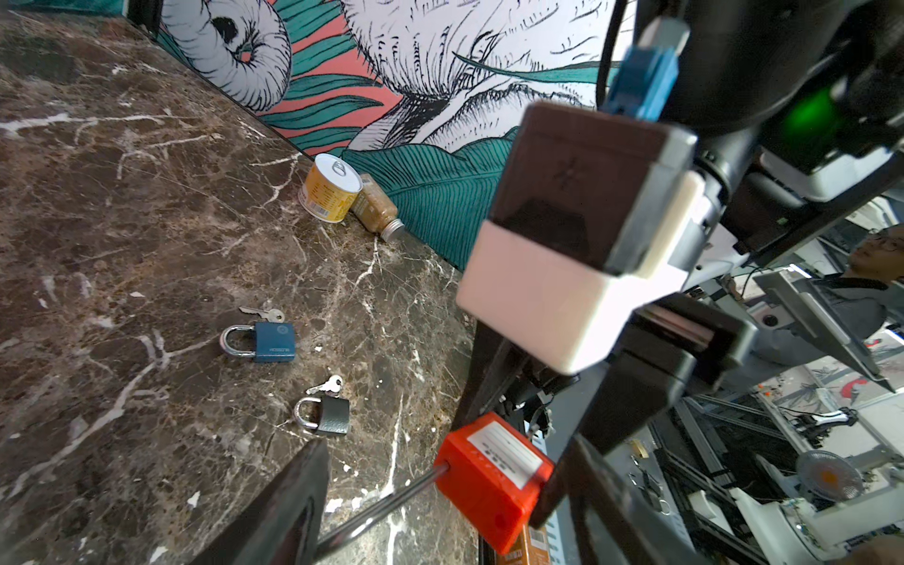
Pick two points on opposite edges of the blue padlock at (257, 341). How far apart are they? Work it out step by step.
True size ≈ 3.5 cm
Edge pixels: (257, 322), (257, 361)
Size in the image = 361 - 322 = 39 px
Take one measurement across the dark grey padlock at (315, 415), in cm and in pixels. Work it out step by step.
True size ≈ 4.9 cm
Edge pixels: (294, 415), (349, 415)
Size in the image = 349 - 294 = 55 px
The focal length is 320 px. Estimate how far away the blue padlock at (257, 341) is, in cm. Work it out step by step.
Depth = focal length * true size / size in the image = 320 * 3.5 / 39 = 28.7 cm
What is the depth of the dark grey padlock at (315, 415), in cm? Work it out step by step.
Depth = focal length * true size / size in the image = 320 * 4.9 / 55 = 28.5 cm
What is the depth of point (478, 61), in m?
0.536
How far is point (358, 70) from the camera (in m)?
0.560
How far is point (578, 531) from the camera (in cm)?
8.6
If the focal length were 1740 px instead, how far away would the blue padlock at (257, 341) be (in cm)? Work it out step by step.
Depth = focal length * true size / size in the image = 1740 * 3.5 / 39 = 156.2 cm
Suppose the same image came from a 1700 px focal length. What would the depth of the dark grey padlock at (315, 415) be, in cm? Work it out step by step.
Depth = focal length * true size / size in the image = 1700 * 4.9 / 55 = 151.5 cm
